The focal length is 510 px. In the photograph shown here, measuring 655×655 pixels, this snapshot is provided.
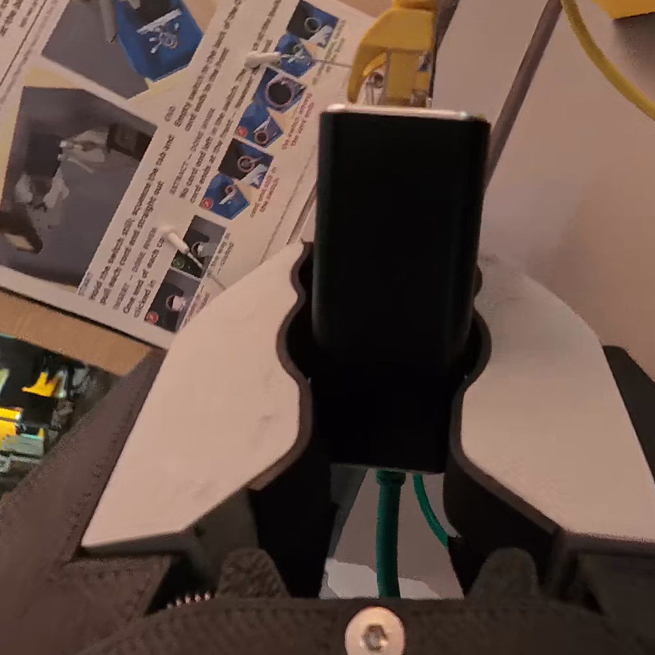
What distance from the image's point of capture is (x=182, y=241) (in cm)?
36.9

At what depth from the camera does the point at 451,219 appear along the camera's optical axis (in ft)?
0.256

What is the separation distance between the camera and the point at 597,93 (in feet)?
1.176

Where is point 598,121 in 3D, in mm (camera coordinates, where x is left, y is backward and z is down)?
(-207, -349, -158)

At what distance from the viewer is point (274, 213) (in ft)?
1.207

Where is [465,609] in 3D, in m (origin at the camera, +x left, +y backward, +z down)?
(-0.015, -0.054, 0.028)

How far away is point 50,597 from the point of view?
0.065 meters

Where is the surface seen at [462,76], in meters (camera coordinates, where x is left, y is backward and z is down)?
(-0.149, -0.514, -0.275)

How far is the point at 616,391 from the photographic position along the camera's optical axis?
0.258 ft

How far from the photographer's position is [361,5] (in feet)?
1.193

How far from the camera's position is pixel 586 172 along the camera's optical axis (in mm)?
346

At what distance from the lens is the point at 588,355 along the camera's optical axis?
85 mm
